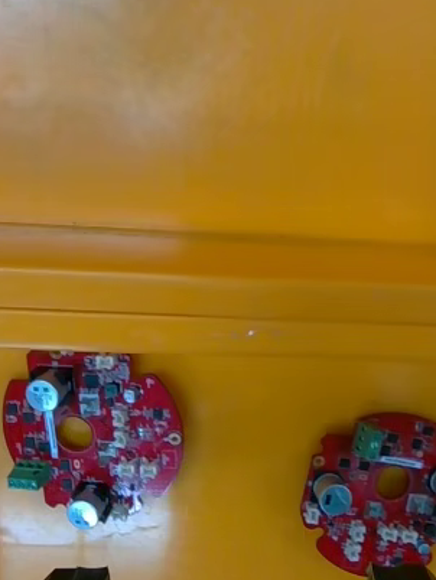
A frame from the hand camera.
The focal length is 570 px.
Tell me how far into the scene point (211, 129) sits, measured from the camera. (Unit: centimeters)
25 cm.
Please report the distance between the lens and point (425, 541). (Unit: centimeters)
29 cm.
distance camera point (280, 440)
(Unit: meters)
0.29 m.
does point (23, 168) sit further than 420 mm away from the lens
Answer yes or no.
No.
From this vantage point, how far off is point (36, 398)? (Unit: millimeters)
257 mm.
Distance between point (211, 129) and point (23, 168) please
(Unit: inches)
3 in.
